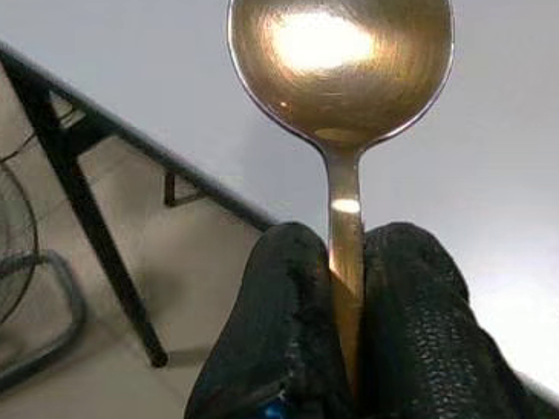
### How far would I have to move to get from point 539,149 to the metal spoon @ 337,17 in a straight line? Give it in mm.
About 155 millimeters

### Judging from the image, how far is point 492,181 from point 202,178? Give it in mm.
About 115 millimeters

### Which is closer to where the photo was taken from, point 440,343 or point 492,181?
Point 440,343

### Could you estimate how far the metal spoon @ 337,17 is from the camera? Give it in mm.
About 119 millimeters

